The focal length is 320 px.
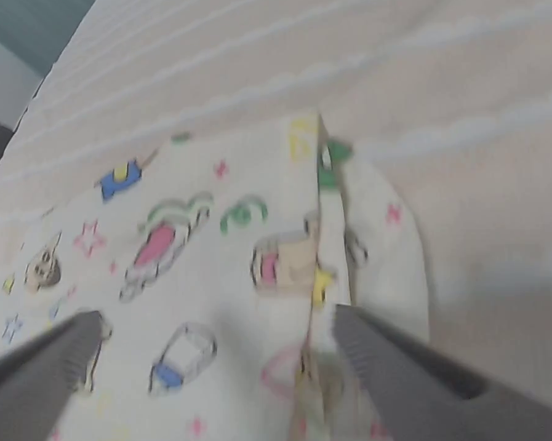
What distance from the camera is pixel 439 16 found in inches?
7.31

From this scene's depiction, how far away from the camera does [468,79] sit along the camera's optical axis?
163mm

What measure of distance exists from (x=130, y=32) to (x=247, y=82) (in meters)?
0.330

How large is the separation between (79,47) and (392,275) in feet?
2.389

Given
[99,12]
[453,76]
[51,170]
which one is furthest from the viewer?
[99,12]

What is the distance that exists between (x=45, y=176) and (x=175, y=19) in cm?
27.3

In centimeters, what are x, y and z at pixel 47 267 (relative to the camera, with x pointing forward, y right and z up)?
(18.3, -15.1, -3.9)

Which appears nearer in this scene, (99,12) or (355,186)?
(355,186)

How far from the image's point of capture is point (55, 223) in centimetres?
19.5

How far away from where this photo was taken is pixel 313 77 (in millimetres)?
212

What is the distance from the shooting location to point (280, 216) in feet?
0.445

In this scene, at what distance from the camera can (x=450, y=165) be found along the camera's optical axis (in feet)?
0.503

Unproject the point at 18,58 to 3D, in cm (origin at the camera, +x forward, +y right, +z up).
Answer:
(152.3, -174.8, 105.5)

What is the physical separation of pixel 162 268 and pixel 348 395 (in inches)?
3.93

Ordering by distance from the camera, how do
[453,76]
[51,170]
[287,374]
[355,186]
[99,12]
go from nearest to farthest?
[287,374] < [355,186] < [453,76] < [51,170] < [99,12]

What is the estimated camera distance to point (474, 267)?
0.134 metres

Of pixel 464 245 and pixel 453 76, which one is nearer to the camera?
pixel 464 245

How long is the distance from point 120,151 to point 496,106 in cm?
29.8

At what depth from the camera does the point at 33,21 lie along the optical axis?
1.326m

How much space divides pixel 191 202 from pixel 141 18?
1.486 ft

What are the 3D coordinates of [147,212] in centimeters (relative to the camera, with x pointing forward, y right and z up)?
(15.8, -6.6, 0.3)

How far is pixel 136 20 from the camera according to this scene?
1.399ft
